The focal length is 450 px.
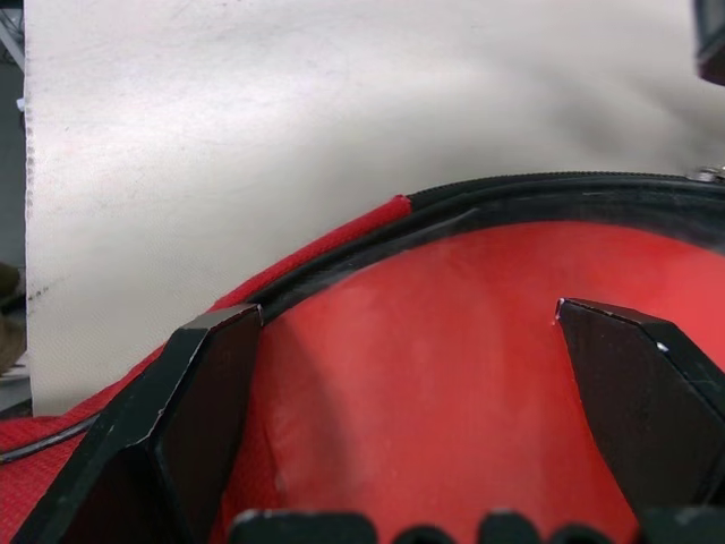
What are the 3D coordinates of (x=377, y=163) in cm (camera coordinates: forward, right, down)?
(15.0, 0.7, -3.6)

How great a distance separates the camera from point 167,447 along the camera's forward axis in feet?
0.194

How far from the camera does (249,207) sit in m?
0.137

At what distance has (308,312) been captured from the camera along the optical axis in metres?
0.103

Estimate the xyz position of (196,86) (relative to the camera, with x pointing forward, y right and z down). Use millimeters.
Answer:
(169, -61, -70)

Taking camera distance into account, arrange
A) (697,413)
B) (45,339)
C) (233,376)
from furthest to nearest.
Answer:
(45,339) → (233,376) → (697,413)

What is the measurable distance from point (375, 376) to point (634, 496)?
0.050m

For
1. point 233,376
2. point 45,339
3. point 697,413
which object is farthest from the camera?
point 45,339

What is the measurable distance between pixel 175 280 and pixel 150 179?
4.2cm

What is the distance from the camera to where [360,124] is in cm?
16.2

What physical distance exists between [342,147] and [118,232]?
0.249 ft

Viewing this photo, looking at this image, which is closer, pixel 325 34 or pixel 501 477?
pixel 501 477

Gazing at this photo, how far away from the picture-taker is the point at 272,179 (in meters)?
0.144

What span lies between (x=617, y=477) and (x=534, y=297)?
4.2 centimetres

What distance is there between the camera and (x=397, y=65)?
0.600ft

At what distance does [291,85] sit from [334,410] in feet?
0.426

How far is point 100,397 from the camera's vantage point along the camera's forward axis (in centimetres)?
8.7

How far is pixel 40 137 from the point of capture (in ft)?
0.496

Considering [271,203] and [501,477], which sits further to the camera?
[271,203]

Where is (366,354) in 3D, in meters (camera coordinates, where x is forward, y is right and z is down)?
(0.099, 0.002, 0.019)

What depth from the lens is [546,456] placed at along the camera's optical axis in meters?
0.089

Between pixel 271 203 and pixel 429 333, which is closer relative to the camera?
pixel 429 333

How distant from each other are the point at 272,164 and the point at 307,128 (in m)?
0.022
